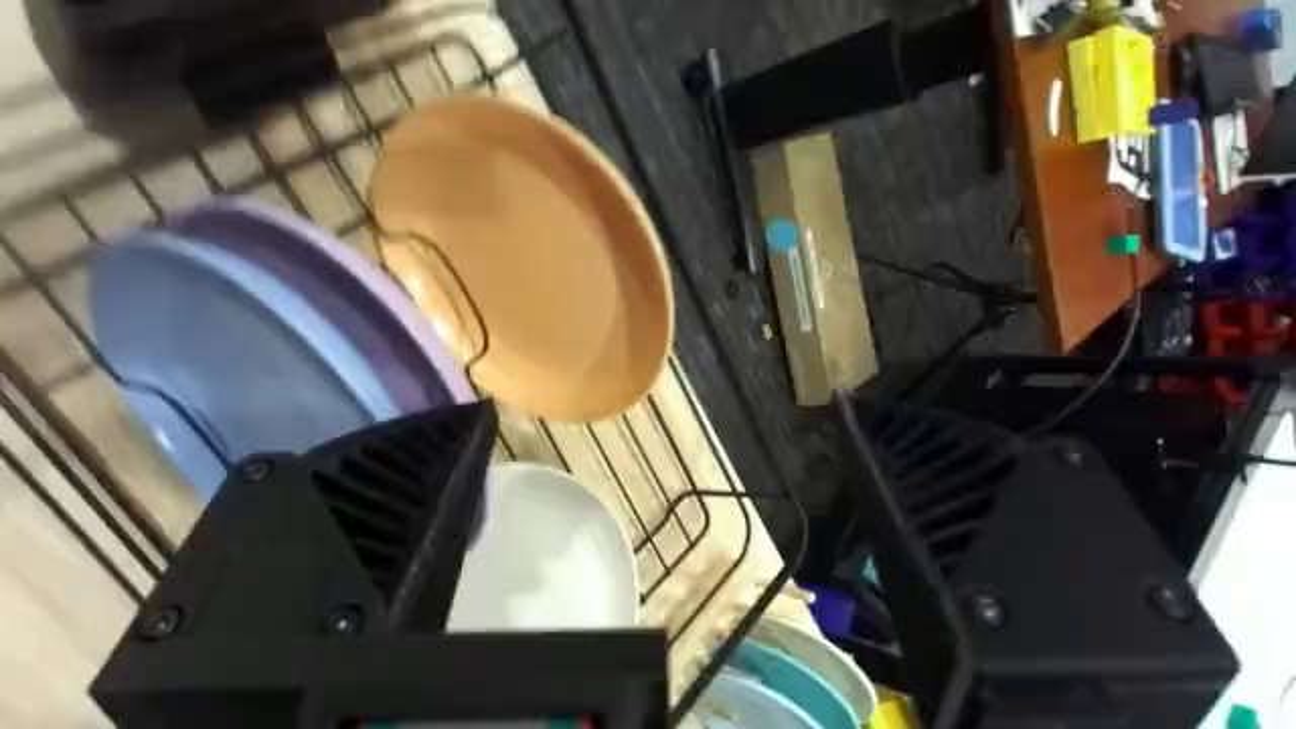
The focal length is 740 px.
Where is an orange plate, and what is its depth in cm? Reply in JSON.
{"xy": [519, 244], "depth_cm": 37.2}
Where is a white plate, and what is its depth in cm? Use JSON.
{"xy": [551, 578], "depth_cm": 44.6}
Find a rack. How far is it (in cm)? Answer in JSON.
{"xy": [294, 160], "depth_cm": 37.8}
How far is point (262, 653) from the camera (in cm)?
11.0
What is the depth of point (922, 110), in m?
2.416
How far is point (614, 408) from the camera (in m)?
0.381
